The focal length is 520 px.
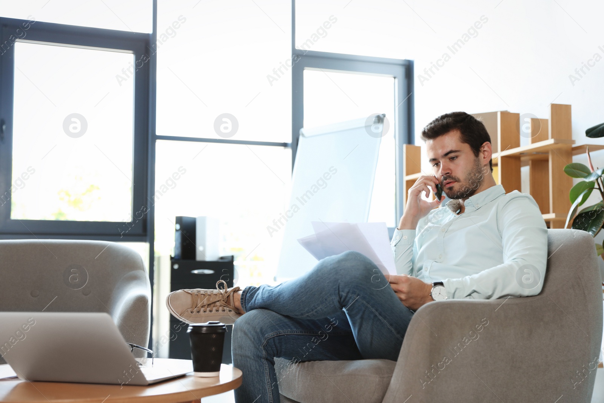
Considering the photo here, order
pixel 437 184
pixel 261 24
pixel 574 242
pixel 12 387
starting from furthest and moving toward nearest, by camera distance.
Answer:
pixel 261 24 → pixel 437 184 → pixel 574 242 → pixel 12 387

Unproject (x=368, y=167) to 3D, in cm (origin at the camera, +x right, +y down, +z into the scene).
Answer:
(40, -21, 316)

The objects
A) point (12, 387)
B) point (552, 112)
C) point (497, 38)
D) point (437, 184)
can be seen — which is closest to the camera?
point (12, 387)

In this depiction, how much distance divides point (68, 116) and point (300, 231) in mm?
1640

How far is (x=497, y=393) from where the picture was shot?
4.10 feet

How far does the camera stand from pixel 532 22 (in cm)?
268

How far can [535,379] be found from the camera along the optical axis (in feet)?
4.16

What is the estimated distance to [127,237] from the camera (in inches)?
132

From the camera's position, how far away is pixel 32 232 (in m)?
3.15

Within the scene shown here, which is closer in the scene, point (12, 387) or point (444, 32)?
point (12, 387)

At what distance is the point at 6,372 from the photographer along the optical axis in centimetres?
133

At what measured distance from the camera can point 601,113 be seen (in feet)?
7.34

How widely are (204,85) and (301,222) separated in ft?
3.87

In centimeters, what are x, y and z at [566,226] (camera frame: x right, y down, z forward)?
(103, 10, 203)

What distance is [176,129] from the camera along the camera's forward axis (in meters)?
3.51

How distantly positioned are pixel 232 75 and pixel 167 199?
0.98 metres

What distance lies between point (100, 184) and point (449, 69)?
94.1 inches

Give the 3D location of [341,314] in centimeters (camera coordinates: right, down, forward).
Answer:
(12, 34, 155)

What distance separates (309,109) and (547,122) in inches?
70.6

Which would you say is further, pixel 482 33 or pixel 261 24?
pixel 261 24

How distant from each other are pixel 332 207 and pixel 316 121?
0.88 metres

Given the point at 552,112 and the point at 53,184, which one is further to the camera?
the point at 53,184

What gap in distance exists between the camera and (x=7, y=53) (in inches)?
128
